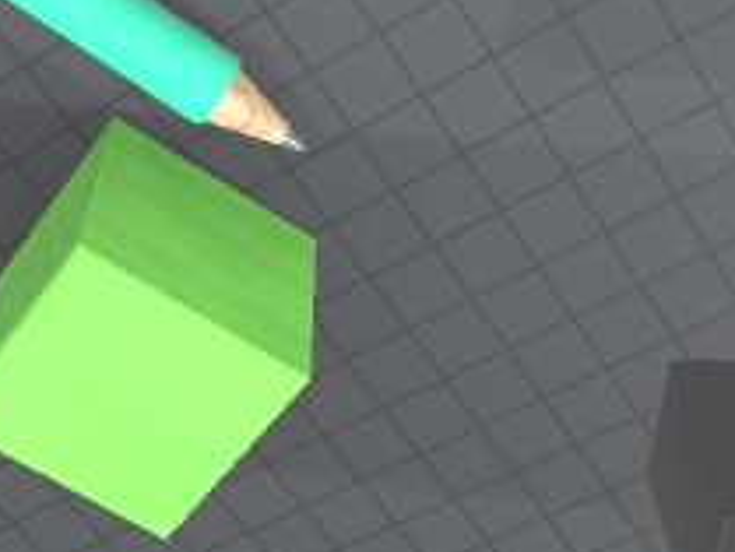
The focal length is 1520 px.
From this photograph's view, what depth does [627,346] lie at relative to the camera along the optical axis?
345 millimetres

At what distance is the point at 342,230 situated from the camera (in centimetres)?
32.8

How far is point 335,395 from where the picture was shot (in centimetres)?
35.3

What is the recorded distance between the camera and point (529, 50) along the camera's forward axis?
0.305m

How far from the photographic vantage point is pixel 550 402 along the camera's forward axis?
1.162ft

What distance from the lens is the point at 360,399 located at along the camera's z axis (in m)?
0.354

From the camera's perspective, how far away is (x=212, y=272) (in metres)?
0.292

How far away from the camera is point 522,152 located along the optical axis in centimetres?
31.8
